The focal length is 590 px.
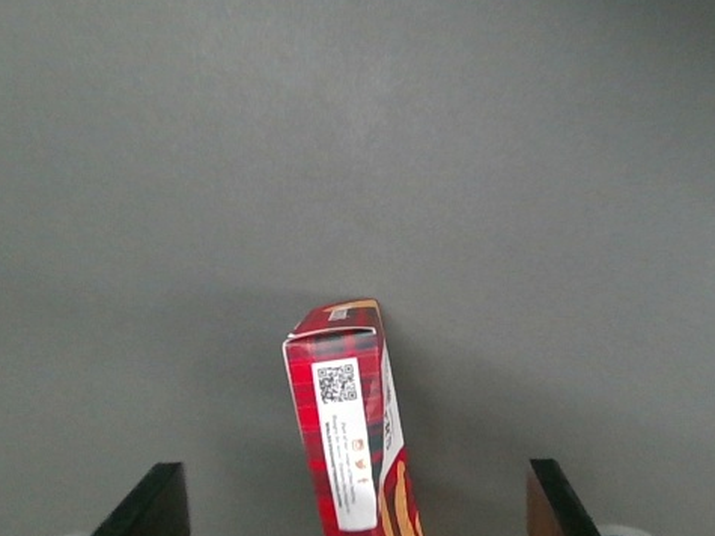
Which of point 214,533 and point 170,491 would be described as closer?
point 170,491

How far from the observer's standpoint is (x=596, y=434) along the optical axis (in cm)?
34.7

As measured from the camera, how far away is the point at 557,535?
11.3 cm

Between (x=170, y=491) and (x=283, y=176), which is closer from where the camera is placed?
(x=170, y=491)

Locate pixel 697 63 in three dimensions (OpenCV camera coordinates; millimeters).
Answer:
(198, -119, 327)

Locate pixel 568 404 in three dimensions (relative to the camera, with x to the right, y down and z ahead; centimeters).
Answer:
(12.8, 8.3, 34.6)

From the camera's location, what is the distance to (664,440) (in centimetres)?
34.5

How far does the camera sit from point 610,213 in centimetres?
33.6

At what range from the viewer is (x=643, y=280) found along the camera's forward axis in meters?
0.338

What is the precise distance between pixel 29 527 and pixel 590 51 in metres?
0.444

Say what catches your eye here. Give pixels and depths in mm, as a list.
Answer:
- red cookie box (363,487): 248 mm

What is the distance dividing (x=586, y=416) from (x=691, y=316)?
0.287 ft

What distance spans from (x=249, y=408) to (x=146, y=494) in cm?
22.8

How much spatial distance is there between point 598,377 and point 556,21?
0.691 ft

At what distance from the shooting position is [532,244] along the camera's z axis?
340mm

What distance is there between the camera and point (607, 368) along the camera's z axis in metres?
0.343

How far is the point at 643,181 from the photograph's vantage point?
0.334m

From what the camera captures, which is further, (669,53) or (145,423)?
(145,423)
